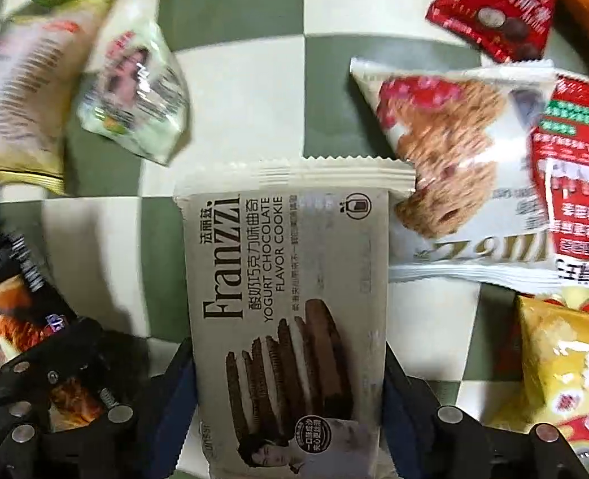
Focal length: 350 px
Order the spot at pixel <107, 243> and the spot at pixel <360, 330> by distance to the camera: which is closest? The spot at pixel <360, 330>.
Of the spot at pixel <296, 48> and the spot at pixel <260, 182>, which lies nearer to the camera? The spot at pixel <260, 182>.
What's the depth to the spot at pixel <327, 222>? 9.2 cm.
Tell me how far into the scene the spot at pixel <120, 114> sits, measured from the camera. 13.5 cm.
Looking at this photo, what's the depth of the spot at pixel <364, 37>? 12.0 cm.
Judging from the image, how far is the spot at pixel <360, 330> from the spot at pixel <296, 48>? 10.8 cm.
